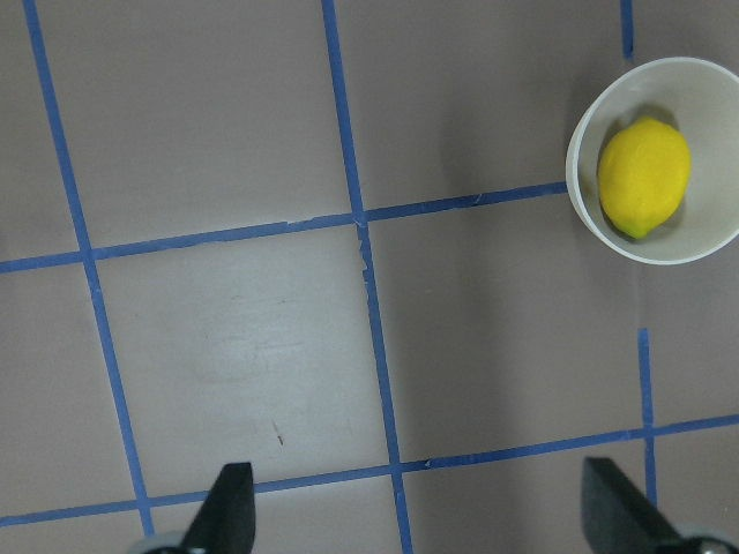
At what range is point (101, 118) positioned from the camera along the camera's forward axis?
17.58 inches

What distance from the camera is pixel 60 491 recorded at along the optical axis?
1.641 feet

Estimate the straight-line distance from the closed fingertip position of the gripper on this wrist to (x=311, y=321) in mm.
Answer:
327

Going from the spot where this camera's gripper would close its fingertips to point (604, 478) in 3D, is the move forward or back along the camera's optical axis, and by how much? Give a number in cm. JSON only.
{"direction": "back", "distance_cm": 2.9}

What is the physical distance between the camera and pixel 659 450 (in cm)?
50.7

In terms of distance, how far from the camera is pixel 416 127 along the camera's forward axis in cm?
45.3

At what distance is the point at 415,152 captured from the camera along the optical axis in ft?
1.499

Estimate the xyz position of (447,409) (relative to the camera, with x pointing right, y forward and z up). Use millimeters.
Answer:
(69, 496, -120)

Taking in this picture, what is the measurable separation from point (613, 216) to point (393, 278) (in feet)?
0.617

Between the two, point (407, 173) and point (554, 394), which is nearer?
point (407, 173)

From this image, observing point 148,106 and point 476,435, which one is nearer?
point 148,106

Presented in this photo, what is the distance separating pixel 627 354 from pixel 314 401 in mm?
290

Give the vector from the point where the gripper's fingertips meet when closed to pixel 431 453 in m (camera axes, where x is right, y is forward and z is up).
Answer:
(0.043, 0.343, -0.106)

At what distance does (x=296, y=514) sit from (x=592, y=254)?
366 millimetres

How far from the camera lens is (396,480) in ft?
1.661

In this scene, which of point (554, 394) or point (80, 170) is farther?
point (554, 394)

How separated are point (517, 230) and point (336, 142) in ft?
0.573

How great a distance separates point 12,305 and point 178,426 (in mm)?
180

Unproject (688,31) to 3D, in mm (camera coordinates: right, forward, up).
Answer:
(266, 448, 208)

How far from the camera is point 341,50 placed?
44.2 cm

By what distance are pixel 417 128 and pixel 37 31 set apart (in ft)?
1.052

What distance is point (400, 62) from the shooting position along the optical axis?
0.444m

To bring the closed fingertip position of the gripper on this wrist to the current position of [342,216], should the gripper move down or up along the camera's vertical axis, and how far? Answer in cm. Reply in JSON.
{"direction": "up", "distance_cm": 11.2}

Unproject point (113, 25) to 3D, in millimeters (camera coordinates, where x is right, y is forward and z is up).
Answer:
(-211, 435, 207)

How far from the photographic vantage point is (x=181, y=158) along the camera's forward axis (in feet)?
1.488
